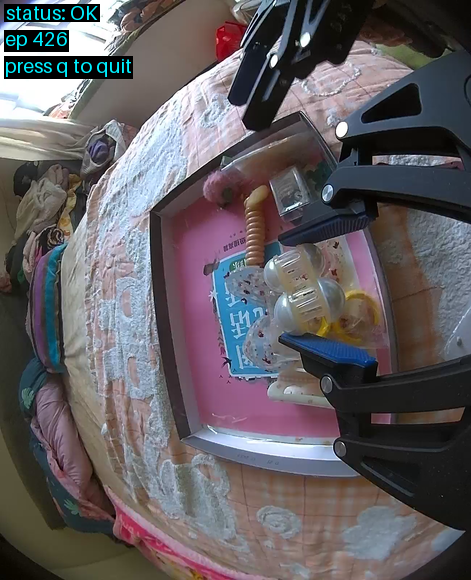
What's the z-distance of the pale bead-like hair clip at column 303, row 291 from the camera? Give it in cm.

10.1cm.

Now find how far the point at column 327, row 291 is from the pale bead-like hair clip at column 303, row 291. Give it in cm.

1.2cm.

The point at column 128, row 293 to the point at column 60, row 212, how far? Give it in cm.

140.2cm.

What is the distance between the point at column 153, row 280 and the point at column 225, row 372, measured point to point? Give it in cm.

13.8cm.

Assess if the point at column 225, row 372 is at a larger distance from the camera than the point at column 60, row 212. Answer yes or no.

No.

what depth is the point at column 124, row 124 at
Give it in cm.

102.3cm.

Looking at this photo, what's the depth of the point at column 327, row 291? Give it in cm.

9.7cm.

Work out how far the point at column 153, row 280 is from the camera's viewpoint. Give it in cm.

26.2cm.

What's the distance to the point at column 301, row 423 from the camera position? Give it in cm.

17.3cm.

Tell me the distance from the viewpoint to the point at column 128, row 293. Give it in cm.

37.6cm.

